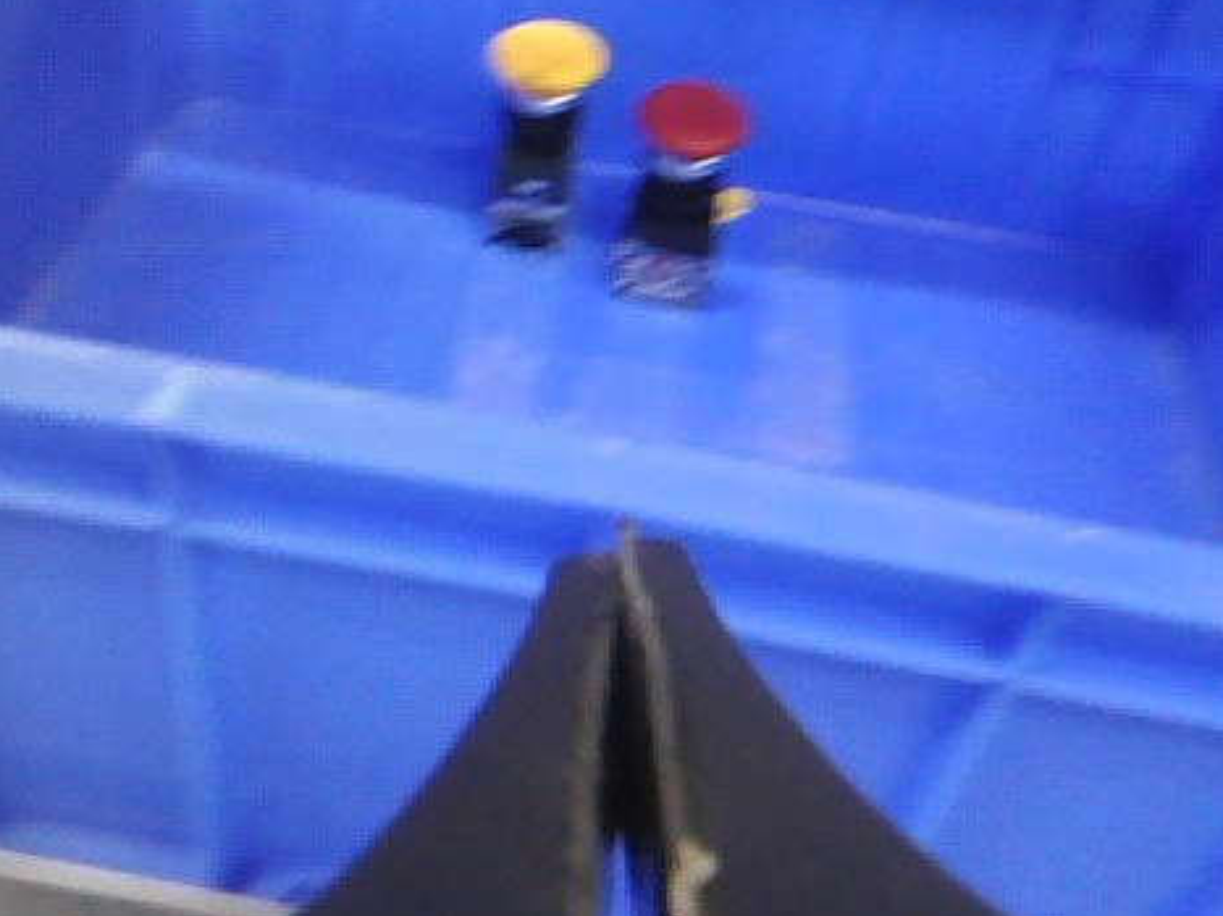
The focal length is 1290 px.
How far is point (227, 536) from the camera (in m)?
0.207
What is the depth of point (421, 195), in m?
0.504
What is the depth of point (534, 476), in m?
0.190
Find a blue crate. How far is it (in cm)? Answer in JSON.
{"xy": [187, 460], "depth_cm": 20.1}
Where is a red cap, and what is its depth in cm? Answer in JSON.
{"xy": [694, 119], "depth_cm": 43.0}
